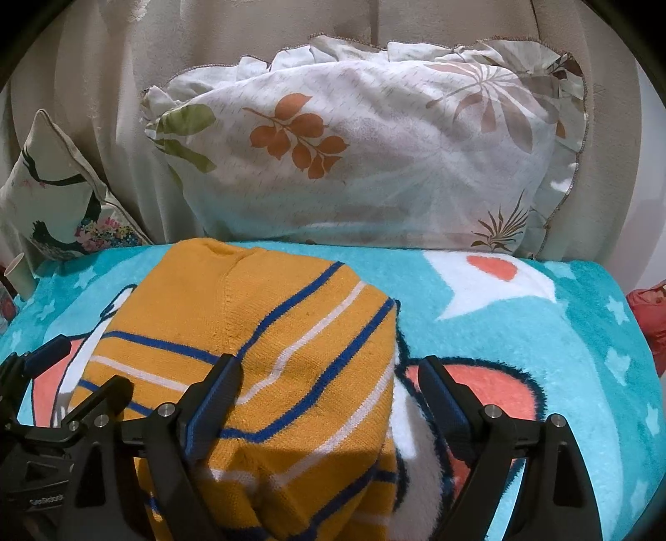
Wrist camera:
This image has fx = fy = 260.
range to point [289, 408]: 0.095 m
depth at point [177, 169]: 0.229 m
farther from viewpoint point [458, 266] vs point [464, 440]: Point [458, 266]
distance between point [464, 440] and point [242, 344]: 0.103 m
point [375, 247] ↔ point [391, 441] distance: 0.200 m
range to point [391, 441]: 0.103 m
proximity winner point [375, 247] vs point [242, 344]: Point [242, 344]
direct distance point [458, 266]–point [289, 408]: 0.214 m
